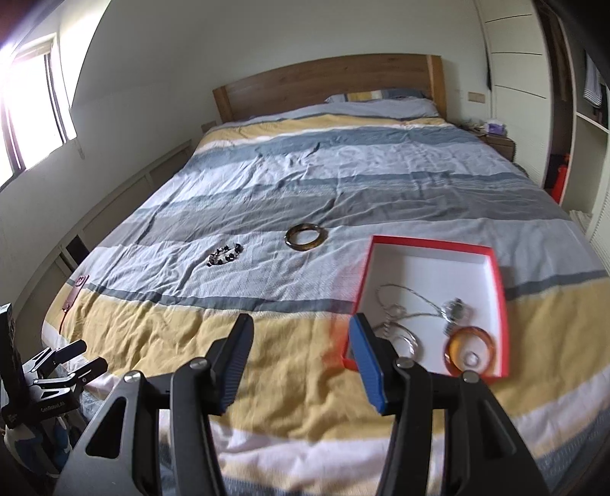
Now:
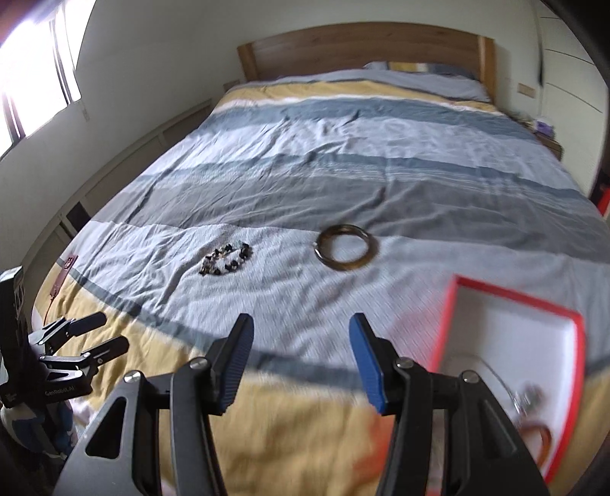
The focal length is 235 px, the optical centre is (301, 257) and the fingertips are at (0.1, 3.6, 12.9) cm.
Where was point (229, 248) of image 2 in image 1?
[227, 248]
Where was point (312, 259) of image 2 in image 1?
[284, 246]
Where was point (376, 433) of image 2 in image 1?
[333, 334]
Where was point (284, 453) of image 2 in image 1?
[273, 358]
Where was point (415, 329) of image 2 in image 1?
[353, 274]
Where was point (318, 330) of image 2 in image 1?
[290, 283]
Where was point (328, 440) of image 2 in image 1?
[302, 343]
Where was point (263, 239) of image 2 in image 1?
[250, 240]
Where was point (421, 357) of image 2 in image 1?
[358, 288]
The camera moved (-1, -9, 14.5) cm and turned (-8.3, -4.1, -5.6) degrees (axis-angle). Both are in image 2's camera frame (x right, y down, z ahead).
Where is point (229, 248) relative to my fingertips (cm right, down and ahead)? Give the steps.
Match in image 1: (227, 248)
Lens distortion: small
Corrected for the turn = (227, 248) rotated by (8.3, 4.1, 5.6) degrees = (247, 208)
Parallax in y = 208 - 248 = -40 px
Pixels from centre = 208 - 257 = -49 px
Depth = (focal length × move down - pixels from centre × move ahead) / parallax = (235 × (-9) - (-49) × 14.5) / (-40) = (-2115 - (-710.5)) / (-40) = -1404.5 / (-40) = 35.1 cm
Right of the camera ≈ -11.2 cm
Down from the camera ≈ -1.4 cm
Offset = (right, down, depth) - fingertips = (-11.2, -1.4, 35.1) - (0.1, 3.6, 12.9) = (-11.3, -5.0, 22.2) cm
Between the fingers? no
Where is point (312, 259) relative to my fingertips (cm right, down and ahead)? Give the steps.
Match in image 1: (284, 246)
Lens distortion: small
Corrected for the turn = (284, 246) rotated by (8.3, 4.1, 5.6) degrees = (304, 211)
Parallax in y = 211 - 259 = -48 px
Pixels from centre = 211 - 257 = -46 px
Depth = (focal length × move down - pixels from centre × move ahead) / parallax = (235 × (-9) - (-46) × 14.5) / (-48) = (-2115 - (-667)) / (-48) = -1448 / (-48) = 30.2 cm
Right of the camera = (x - centre x) × depth / focal length = (312 - 301) × 30.2 / 235 = 1.4 cm
Down from the camera = (y - centre y) × depth / focal length = (259 - 257) × 30.2 / 235 = 0.3 cm
Offset = (right, down, depth) - fingertips = (1.4, 0.3, 30.2) - (0.1, 3.6, 12.9) = (1.3, -3.3, 17.3) cm
Between the fingers? no
